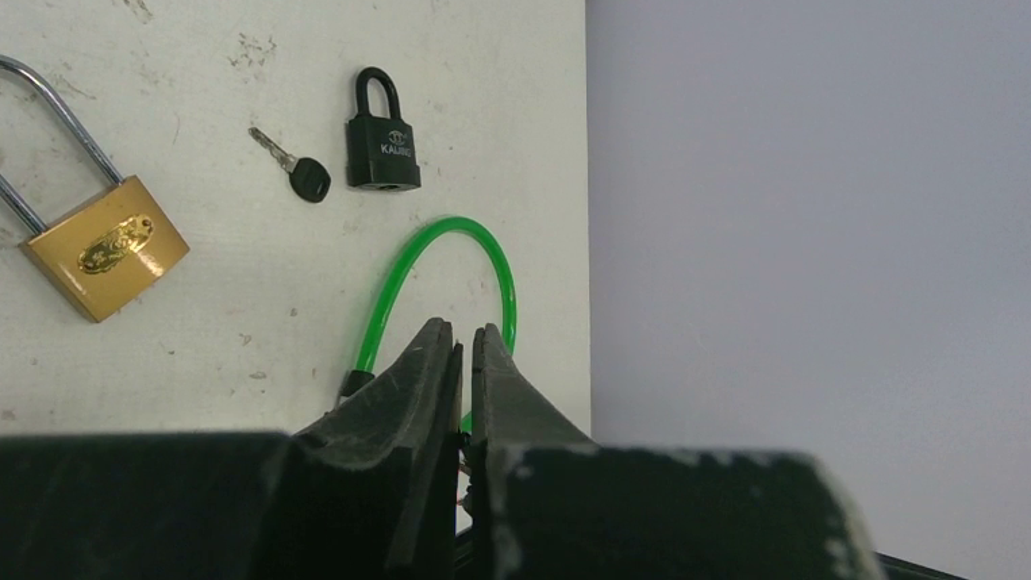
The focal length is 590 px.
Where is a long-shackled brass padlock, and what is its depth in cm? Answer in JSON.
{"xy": [106, 242], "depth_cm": 26.1}
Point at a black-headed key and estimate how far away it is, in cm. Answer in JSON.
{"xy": [299, 173], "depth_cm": 37.1}
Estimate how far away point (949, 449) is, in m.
0.618
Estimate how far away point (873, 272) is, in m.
0.662
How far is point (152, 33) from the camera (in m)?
0.298
